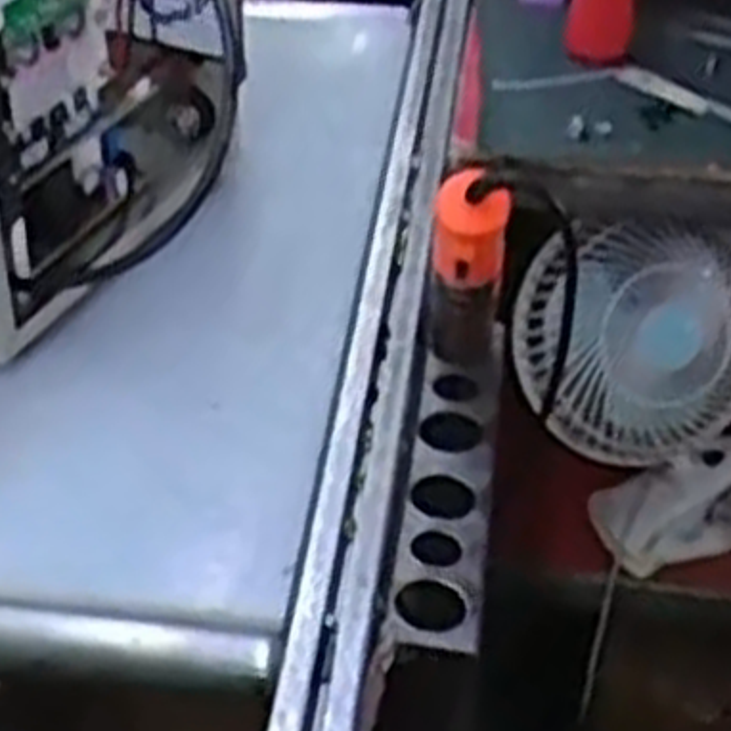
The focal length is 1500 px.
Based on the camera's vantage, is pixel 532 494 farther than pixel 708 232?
Yes

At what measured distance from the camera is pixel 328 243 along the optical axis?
1.08 meters

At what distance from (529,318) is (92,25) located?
0.45 m

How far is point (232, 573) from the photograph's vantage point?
2.669 feet

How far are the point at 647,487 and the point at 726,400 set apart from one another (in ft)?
0.45

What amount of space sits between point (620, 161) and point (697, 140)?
0.199 ft

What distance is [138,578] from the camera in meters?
0.83

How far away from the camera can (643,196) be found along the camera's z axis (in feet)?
3.79

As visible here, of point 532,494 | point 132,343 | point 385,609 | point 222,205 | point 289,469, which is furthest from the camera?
point 532,494

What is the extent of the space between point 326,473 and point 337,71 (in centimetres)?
49.8

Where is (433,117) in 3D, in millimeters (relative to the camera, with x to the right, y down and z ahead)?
(53, -193, 1192)

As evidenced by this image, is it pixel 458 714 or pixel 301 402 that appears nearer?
pixel 301 402

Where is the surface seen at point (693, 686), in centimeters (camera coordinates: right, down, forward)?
(31.0, 30.3, 141.2)

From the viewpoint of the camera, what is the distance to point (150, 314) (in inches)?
39.37

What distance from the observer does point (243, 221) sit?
1086 mm

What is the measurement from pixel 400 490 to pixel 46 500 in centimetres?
20.9

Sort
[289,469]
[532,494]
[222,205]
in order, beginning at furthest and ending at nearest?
[532,494] > [222,205] > [289,469]

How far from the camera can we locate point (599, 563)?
1380 millimetres

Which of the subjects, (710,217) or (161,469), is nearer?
(161,469)

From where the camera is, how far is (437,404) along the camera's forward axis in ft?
3.19

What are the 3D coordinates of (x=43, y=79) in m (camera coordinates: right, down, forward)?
(-0.194, -0.172, 0.911)

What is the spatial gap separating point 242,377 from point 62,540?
163 mm

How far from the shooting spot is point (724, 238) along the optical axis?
1.19 meters
